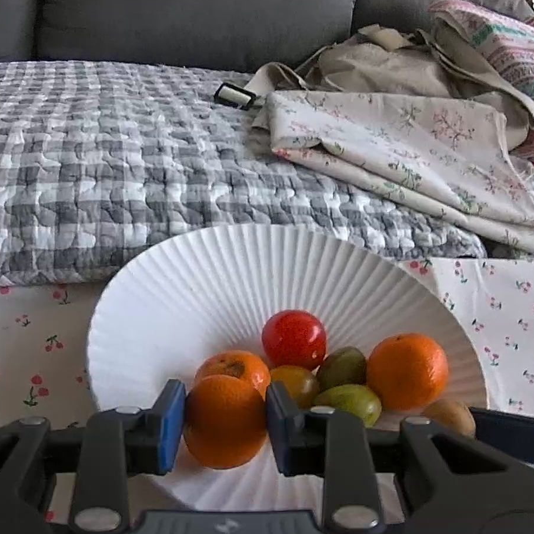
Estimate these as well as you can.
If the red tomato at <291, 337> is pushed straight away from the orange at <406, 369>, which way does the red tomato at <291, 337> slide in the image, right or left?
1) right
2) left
2
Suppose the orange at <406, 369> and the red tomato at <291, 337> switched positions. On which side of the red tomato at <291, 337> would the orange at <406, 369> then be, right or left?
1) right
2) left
2
